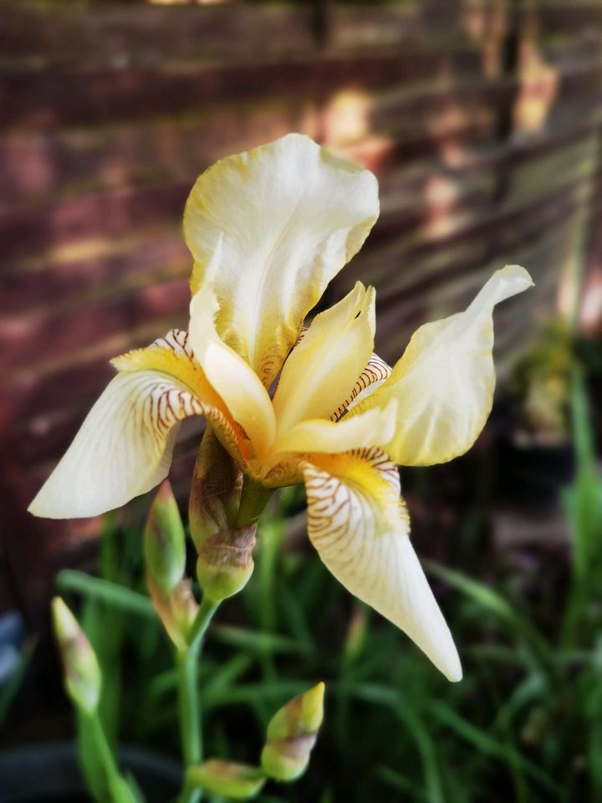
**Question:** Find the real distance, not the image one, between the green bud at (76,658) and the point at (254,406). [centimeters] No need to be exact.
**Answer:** 8 cm

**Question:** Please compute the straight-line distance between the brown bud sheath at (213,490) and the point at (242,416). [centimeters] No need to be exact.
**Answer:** 2 cm

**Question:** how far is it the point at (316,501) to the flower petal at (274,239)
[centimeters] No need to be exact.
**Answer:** 6 cm

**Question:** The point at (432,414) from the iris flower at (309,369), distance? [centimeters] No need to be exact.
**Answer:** 4 cm

